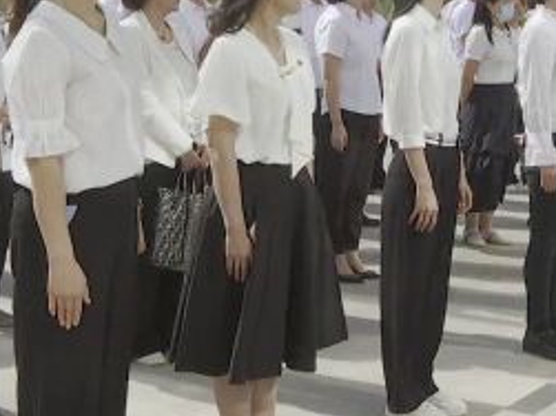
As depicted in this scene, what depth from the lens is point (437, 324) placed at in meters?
4.53

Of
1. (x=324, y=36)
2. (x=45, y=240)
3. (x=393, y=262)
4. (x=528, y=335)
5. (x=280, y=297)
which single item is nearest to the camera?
(x=45, y=240)

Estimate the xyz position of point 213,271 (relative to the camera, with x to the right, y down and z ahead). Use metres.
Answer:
(-0.20, 0.20, 3.74)

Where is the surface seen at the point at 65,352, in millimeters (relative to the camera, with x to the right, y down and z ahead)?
(-526, 359, 2953)

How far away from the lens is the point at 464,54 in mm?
7827

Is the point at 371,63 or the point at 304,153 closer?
the point at 304,153

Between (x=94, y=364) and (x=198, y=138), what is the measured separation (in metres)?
2.10

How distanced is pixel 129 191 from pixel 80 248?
189mm

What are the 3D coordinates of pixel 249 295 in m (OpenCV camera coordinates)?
(-0.09, 0.28, 3.70)

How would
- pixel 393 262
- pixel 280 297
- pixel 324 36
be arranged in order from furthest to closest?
1. pixel 324 36
2. pixel 393 262
3. pixel 280 297

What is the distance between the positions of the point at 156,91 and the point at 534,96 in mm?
1678

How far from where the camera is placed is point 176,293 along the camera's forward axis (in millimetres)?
4802

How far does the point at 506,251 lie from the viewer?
7.86 metres

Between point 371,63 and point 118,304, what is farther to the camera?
point 371,63

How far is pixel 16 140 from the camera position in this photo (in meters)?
2.85

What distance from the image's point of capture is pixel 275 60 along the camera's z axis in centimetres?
370

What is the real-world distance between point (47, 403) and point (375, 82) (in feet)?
14.0

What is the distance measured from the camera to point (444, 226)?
4.50m

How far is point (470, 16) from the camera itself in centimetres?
852

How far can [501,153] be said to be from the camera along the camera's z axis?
7.70 metres

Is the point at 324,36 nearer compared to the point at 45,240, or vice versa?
the point at 45,240

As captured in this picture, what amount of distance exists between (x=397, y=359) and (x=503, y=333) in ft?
5.07

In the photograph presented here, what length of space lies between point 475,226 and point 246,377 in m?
4.73
